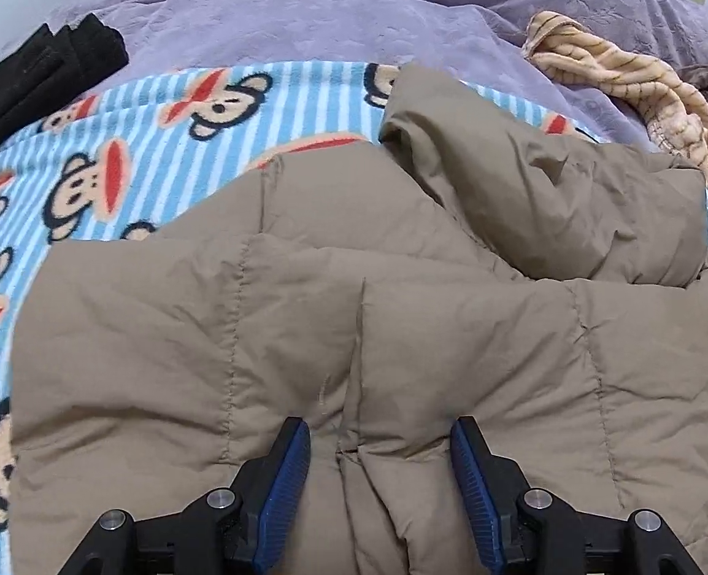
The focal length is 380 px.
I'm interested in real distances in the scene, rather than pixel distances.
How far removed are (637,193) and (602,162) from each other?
30 millimetres

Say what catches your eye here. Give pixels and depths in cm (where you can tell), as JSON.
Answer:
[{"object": "purple quilt", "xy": [315, 1]}, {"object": "tan quilted puffer jacket", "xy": [376, 310], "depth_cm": 11.9}]

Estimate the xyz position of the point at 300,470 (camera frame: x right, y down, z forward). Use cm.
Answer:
(-1.6, 5.1, 9.7)

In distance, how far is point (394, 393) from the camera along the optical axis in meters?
0.11

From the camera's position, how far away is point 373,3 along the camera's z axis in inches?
16.13

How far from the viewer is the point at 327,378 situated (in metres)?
0.11

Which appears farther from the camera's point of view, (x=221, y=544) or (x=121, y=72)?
(x=121, y=72)

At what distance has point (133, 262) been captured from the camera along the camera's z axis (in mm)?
121

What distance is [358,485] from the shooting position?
99 millimetres

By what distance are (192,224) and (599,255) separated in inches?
7.59

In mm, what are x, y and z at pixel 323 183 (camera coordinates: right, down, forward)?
(-13, -45, 158)

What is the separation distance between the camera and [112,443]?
3.97 inches

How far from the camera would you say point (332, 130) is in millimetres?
233

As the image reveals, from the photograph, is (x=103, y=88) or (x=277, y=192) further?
(x=103, y=88)

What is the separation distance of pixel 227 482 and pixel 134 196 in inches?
6.98

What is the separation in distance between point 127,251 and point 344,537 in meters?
0.12

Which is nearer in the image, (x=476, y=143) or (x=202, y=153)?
(x=476, y=143)

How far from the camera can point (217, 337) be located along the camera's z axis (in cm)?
11.4
